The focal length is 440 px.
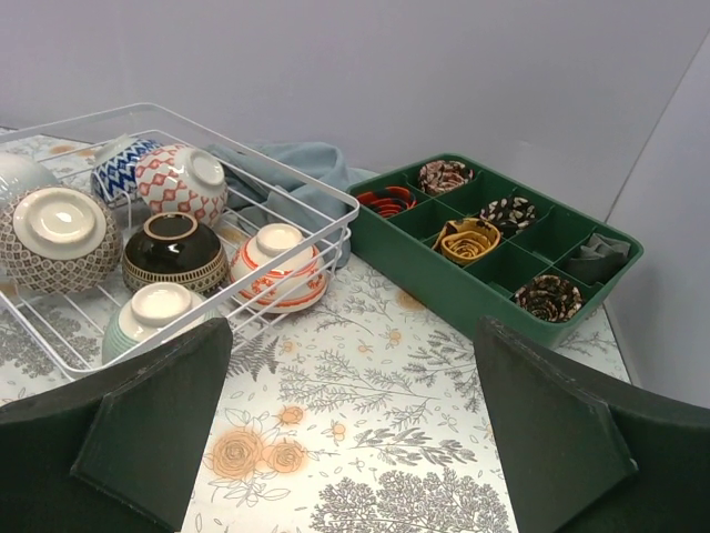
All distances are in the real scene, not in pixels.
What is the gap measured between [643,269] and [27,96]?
1.031 m

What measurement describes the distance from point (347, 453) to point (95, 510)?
32.0 centimetres

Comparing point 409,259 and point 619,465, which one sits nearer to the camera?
point 619,465

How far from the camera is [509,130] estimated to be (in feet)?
2.162

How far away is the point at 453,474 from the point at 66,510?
350mm

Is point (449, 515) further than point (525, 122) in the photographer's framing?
No

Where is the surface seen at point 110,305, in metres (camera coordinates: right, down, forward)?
(-0.267, 0.038, 0.472)

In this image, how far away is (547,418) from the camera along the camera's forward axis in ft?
0.304

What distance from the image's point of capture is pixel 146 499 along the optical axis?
0.298 feet

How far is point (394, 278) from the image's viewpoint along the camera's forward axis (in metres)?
0.541

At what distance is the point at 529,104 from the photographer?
0.630 metres

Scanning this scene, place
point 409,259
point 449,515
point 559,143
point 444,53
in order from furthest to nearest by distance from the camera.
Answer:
1. point 559,143
2. point 444,53
3. point 409,259
4. point 449,515

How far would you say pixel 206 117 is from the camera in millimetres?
735

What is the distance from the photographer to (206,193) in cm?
51.7

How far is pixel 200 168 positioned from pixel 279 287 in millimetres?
183

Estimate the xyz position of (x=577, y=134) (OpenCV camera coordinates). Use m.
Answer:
(0.328, -0.201, 0.638)

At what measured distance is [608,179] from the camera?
2.178 ft
